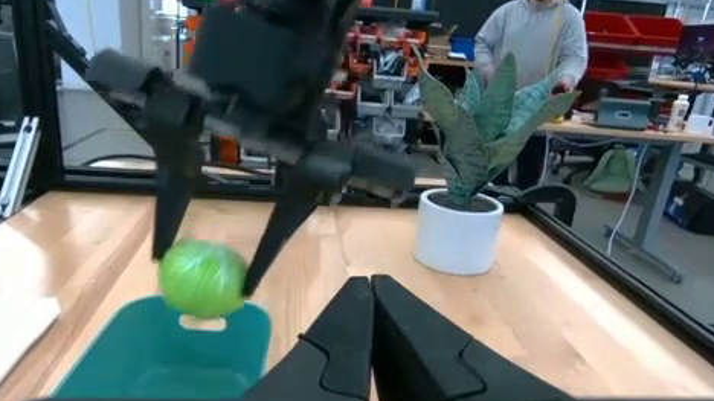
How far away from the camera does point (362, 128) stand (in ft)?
7.952

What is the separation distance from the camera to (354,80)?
7.728ft

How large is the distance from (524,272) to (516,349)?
178 mm

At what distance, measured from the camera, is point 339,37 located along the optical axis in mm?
253

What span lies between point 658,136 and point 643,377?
243.7 cm

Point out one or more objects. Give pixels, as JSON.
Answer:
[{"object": "person", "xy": [539, 26]}]

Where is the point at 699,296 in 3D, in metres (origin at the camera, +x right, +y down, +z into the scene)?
(1.754, 0.496, 2.650)

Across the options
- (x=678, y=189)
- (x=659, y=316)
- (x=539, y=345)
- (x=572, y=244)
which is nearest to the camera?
(x=539, y=345)

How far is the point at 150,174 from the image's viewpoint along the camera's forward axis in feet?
2.539

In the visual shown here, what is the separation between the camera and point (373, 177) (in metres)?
0.271

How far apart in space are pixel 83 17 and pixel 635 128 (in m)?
4.679

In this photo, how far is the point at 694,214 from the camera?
354.8cm

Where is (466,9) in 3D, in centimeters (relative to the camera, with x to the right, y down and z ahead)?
(92.6, -163.8, 435.0)

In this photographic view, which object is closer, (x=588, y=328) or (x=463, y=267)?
(x=588, y=328)

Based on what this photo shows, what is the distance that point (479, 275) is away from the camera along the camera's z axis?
585 mm

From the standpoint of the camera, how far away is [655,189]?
9.797 ft

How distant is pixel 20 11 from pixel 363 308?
2.520 ft

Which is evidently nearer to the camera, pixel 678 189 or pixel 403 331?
pixel 403 331
